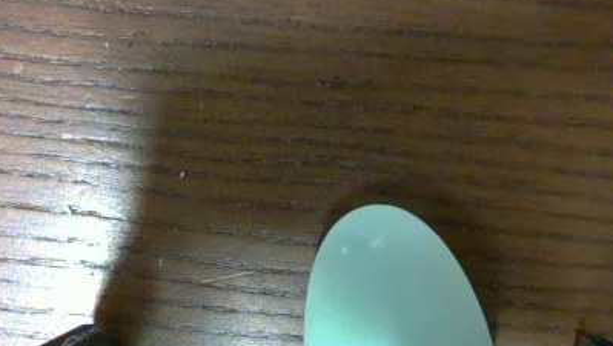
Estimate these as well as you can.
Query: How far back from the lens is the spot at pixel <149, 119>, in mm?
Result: around 88mm
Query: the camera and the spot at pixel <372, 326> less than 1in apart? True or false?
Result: false
